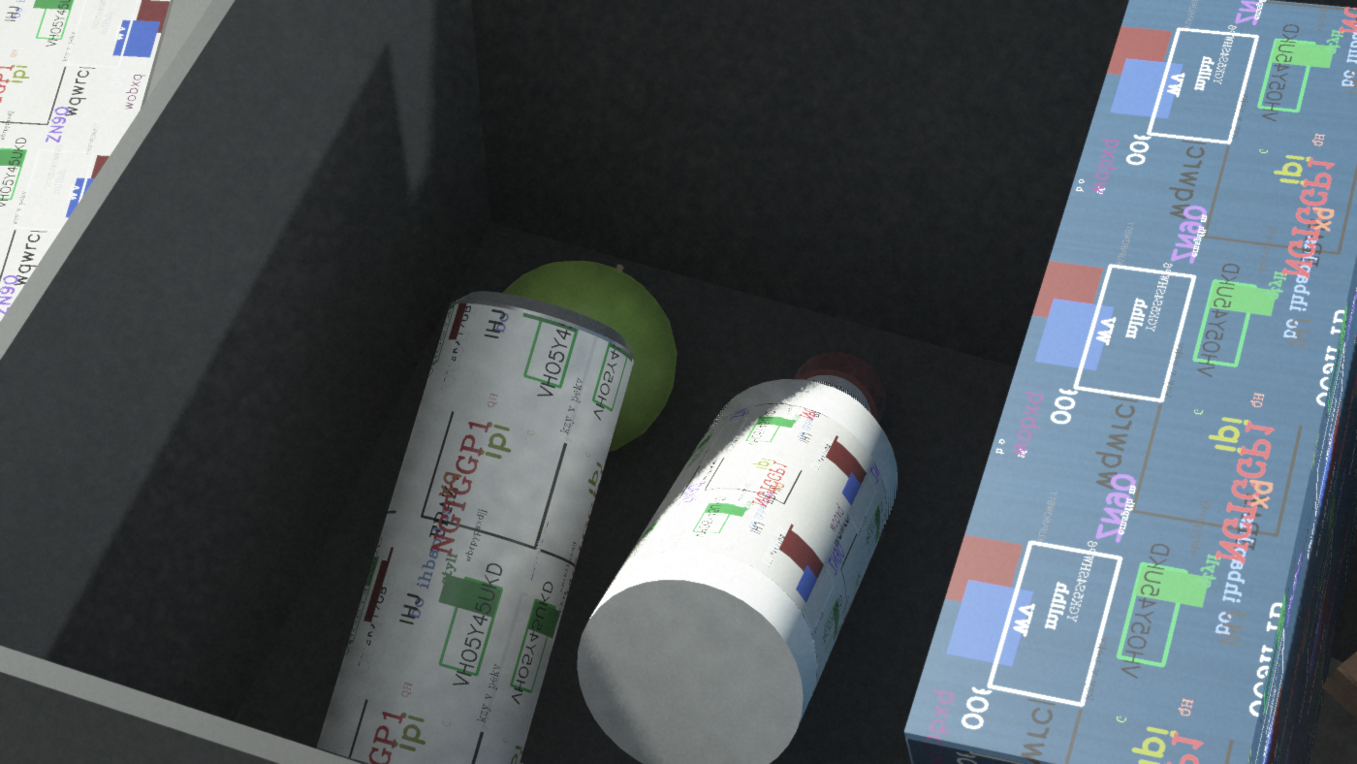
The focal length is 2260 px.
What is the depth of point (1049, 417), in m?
0.474
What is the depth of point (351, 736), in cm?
58.6
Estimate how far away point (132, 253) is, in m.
0.501
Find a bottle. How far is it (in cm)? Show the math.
Position in the image: (744, 573)
Opposite edges: (655, 513), (848, 610)
Span in the image = sqrt((848 - 655)**2 + (610 - 513)**2) = 216 px
Actual span ~ 5.6 cm
Depth = focal length * actual span / span in the image = 2260 * 5.6 / 216 = 58.6 cm
